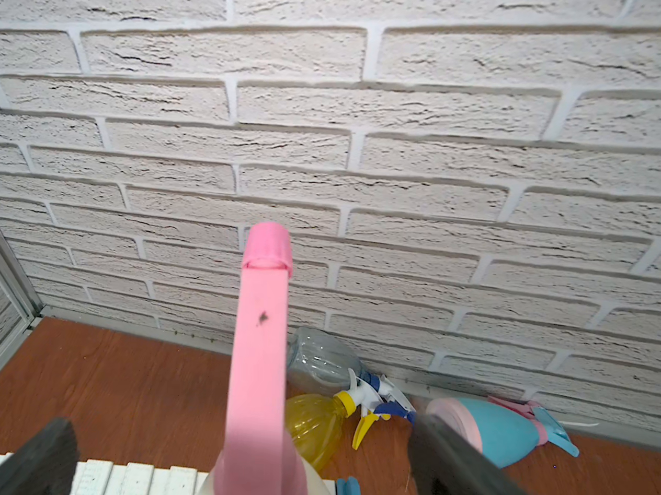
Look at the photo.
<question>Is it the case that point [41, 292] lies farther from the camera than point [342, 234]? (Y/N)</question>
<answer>Y</answer>
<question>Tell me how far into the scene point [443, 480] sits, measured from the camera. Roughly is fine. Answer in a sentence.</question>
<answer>The estimated depth of point [443, 480] from the camera is 91 mm.</answer>
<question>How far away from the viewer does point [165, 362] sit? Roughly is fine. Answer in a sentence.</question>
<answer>Point [165, 362] has a depth from the camera of 590 mm.</answer>
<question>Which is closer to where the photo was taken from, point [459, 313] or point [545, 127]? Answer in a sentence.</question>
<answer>Between point [459, 313] and point [545, 127], the one that comes first in depth is point [545, 127].</answer>
